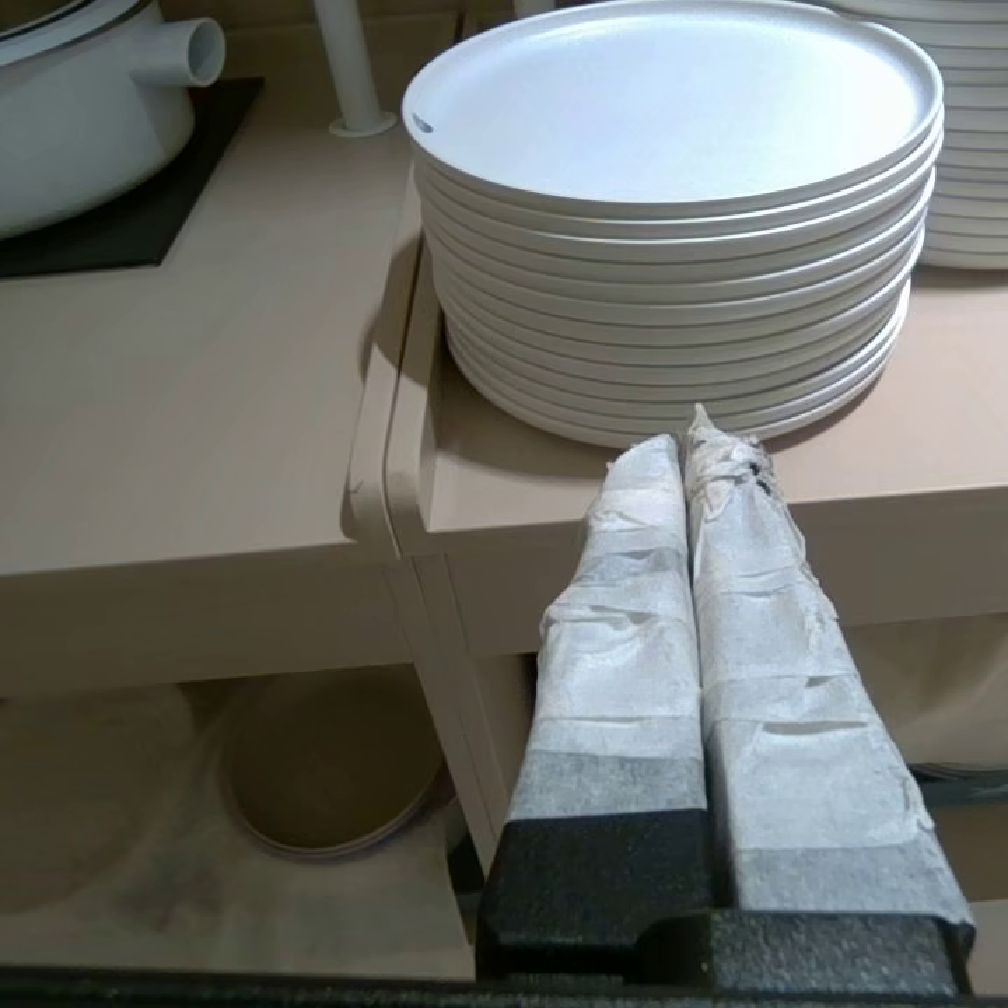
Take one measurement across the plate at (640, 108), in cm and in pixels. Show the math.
True span ≈ 22.7 cm
Endpoints: (403, 108), (934, 108)
Span in pixels = 934 − 403 = 531 px
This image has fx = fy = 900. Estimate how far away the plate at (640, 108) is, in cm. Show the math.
Distance = focal length × true span / span in pixels = 900 × 22.7 / 531 = 38.5 cm
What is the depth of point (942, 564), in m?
0.418
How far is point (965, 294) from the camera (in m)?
0.489
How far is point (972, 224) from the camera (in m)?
0.478
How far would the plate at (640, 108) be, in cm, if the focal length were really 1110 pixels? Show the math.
Distance = focal length × true span / span in pixels = 1110 × 22.7 / 531 = 47.5 cm
